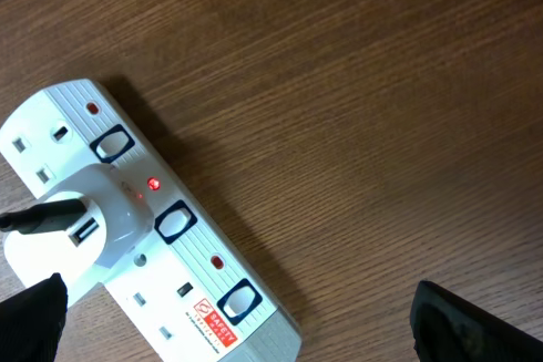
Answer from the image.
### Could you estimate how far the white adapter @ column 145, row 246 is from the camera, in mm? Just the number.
191

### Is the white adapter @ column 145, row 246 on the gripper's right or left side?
left

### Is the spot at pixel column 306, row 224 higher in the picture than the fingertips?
yes

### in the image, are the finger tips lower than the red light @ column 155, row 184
yes

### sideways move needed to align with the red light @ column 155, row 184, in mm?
left 46

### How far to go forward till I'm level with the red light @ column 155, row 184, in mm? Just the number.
102

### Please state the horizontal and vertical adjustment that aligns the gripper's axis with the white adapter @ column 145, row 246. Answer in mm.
left 50, then down 47

